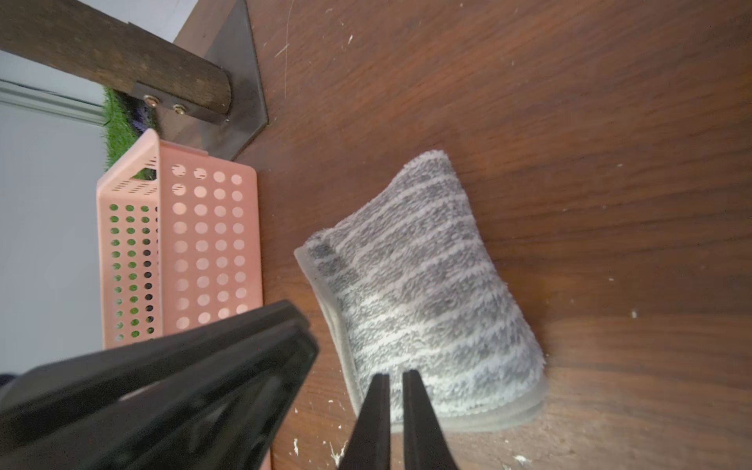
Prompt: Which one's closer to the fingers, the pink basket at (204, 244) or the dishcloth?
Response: Should be the dishcloth.

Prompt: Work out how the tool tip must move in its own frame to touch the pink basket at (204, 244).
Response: It's 15.8 cm to the left, 2.1 cm down and 13.9 cm forward in the gripper's frame.

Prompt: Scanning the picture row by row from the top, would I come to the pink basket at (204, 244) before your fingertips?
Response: Yes.

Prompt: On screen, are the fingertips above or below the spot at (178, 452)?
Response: The fingertips appear above the spot at (178, 452) in the picture.

